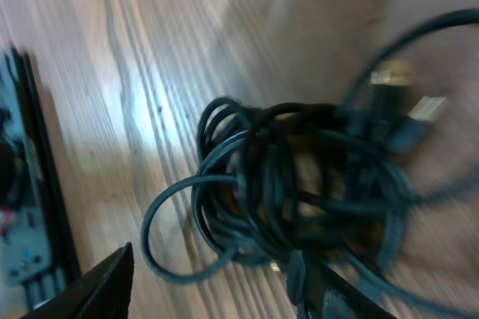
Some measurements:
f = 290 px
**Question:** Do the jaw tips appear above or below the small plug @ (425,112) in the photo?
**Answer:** The jaw tips appear below the small plug @ (425,112) in the photo.

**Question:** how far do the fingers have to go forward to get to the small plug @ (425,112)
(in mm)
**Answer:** It's 79 mm.

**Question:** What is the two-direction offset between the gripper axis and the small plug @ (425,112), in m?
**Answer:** The sideways and vertical offset from the gripper's axis to the small plug @ (425,112) is 0.11 m right and 0.03 m up.

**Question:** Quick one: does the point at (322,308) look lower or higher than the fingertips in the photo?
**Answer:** In the photo, the point at (322,308) appears lower than the fingertips.

